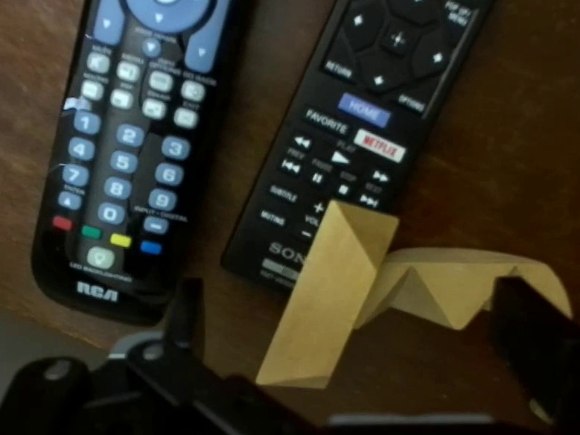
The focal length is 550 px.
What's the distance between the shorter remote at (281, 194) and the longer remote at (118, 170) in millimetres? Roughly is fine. 53
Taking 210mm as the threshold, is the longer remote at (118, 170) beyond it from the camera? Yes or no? No.
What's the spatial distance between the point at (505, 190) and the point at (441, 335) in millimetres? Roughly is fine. 59
